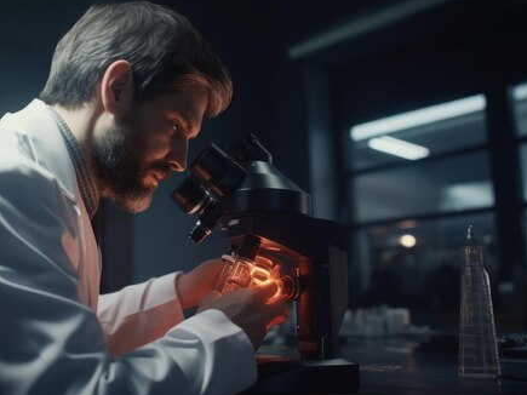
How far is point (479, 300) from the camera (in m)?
1.018
